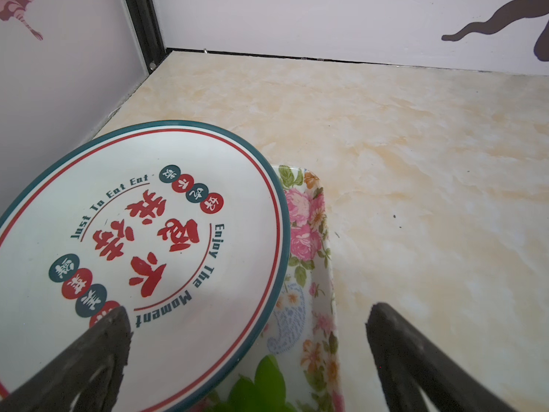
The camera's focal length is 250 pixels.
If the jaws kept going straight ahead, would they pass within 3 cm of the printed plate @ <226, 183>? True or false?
True
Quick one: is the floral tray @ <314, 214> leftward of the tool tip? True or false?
False
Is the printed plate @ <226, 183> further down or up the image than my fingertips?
Up
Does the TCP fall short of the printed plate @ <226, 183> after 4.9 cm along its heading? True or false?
True
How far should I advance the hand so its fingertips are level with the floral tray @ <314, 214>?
Approximately 9.6 cm
